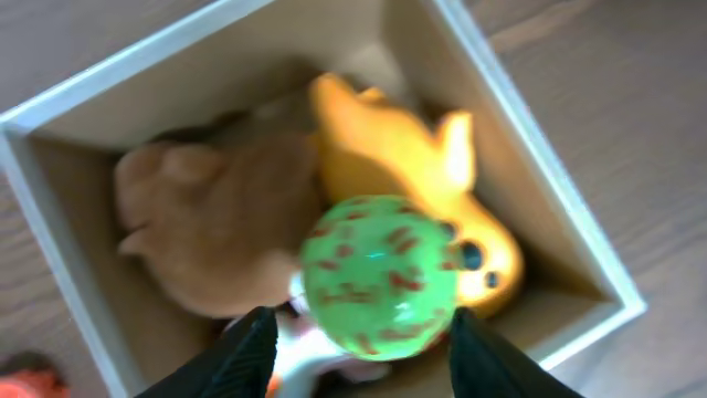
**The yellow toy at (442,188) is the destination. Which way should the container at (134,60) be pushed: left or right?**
Right

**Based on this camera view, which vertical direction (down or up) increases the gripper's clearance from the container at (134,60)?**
Down

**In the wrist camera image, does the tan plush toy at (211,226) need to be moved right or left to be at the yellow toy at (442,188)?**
Right

